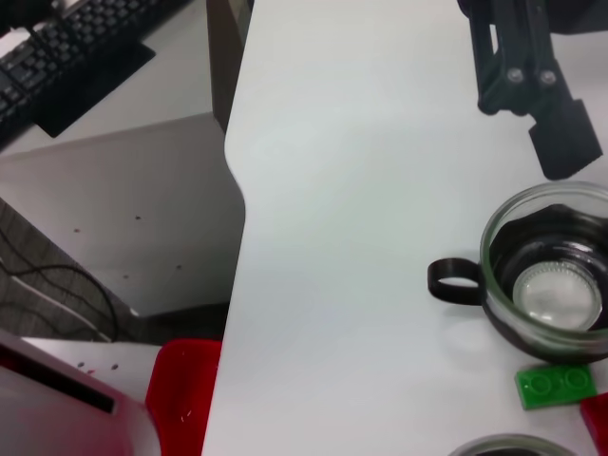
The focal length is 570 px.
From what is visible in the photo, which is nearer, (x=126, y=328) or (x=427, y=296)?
(x=427, y=296)

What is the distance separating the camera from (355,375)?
0.283 metres

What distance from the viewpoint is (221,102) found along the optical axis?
735 millimetres

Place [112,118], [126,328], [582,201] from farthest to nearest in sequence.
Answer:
[126,328], [112,118], [582,201]

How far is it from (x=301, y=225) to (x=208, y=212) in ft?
1.789

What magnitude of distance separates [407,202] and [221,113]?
0.448m

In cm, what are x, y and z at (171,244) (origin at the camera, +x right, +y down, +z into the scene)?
(-22.5, 2.1, 93.8)

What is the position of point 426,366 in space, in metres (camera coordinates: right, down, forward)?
(0.056, 0.065, 0.279)

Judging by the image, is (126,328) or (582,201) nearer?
(582,201)

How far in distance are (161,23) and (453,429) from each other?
707 millimetres

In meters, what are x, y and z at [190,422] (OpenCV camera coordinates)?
(-0.164, 0.262, 0.796)

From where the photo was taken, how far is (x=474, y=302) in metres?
0.278

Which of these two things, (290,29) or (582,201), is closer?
(582,201)

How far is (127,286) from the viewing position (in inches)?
42.16

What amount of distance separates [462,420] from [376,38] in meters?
0.255

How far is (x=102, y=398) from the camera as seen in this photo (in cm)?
68.1

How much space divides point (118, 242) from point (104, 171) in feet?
0.636

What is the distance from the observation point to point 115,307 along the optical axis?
4.205 feet

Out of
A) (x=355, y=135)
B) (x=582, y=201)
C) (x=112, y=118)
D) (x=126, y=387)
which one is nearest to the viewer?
(x=582, y=201)

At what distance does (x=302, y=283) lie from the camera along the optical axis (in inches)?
12.38

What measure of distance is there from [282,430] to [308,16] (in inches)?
11.36

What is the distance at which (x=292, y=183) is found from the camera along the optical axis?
349 millimetres

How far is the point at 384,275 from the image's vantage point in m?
0.307
